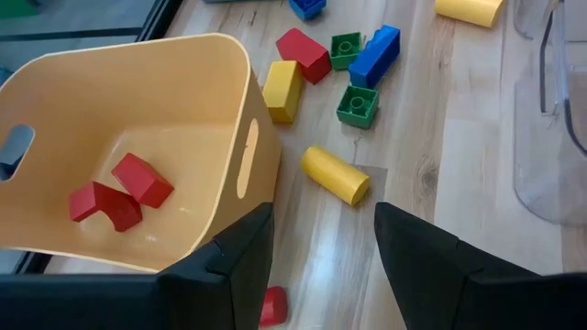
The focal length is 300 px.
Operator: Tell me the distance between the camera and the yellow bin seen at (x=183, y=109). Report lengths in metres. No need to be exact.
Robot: 0.33 m or so.
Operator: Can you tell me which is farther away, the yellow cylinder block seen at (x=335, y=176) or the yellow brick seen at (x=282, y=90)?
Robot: The yellow brick is further.
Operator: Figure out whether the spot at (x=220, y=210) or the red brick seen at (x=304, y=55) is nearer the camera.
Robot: Looks like the spot at (x=220, y=210).
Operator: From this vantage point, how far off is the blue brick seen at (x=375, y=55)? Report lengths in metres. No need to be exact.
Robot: The depth is 0.29 m.
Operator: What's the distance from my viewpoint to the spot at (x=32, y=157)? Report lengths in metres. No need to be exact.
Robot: The camera is 0.31 m from the spot at (x=32, y=157).
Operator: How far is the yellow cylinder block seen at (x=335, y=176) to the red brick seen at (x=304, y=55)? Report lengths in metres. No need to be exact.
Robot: Estimated: 0.15 m.
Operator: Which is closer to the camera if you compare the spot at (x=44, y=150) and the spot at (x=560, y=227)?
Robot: The spot at (x=560, y=227), it seems.
